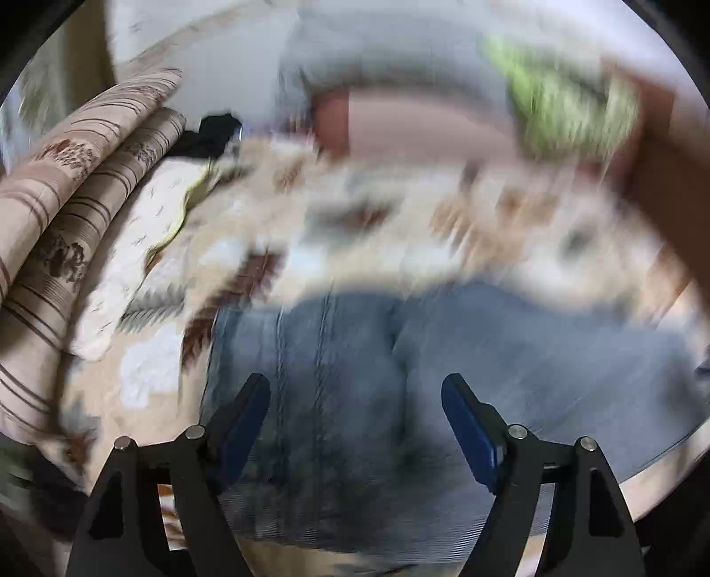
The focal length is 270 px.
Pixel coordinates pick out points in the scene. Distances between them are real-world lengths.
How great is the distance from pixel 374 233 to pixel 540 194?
41.2cm

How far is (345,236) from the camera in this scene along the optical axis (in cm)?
32.8

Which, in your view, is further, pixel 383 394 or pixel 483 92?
pixel 483 92

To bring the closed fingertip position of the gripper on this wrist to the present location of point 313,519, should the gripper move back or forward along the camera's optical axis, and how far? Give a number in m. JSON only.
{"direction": "back", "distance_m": 0.020}

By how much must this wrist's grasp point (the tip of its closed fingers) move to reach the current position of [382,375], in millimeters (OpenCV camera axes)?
(19, 10, 40)

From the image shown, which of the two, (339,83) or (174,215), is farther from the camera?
(339,83)

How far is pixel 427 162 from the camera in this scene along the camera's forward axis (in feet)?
1.734

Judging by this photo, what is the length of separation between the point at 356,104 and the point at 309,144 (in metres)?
0.149

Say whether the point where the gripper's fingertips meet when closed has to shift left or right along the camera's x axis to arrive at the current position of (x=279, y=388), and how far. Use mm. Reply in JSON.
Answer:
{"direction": "left", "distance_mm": 48}

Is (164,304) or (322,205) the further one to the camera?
(322,205)

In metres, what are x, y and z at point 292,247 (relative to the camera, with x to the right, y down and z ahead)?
(-0.074, -0.069, 0.318)

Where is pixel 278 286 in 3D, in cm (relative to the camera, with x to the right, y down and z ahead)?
(-7.8, -1.9, 27.4)

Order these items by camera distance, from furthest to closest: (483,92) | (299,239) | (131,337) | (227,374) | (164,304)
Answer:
(483,92) → (299,239) → (164,304) → (131,337) → (227,374)

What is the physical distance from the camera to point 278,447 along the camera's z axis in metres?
0.141

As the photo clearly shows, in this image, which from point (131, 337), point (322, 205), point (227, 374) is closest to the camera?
point (227, 374)

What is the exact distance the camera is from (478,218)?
36.3 cm

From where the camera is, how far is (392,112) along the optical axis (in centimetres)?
50.8

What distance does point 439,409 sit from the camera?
0.528 feet

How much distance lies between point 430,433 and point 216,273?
241mm

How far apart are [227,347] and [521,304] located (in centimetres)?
26.9

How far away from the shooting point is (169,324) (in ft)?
0.769

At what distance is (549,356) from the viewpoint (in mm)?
196

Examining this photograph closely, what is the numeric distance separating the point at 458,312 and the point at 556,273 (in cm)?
19.1

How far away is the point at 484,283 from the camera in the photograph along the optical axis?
0.257 meters

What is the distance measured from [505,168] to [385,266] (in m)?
0.509

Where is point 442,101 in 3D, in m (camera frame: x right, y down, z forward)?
(0.205, -0.469, 0.477)

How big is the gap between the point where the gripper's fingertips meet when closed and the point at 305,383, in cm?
4.8
